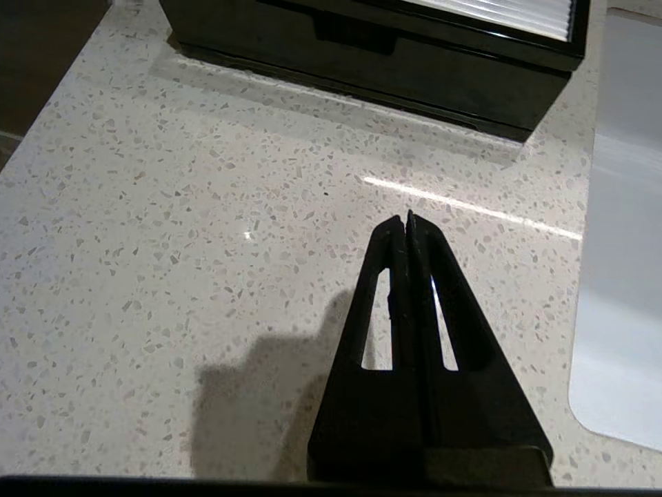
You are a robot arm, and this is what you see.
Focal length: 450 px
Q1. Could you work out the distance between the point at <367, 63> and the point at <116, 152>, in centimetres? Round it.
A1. It's about 15cm.

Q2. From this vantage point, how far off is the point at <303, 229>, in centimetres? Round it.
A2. It's roughly 24cm from the lens.

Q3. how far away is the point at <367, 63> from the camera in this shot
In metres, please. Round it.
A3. Looks like 0.24m.

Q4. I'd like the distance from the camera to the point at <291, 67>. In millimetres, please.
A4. Its depth is about 262mm.

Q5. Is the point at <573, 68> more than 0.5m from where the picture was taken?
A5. No.

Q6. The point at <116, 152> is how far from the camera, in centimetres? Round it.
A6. Approximately 26cm.

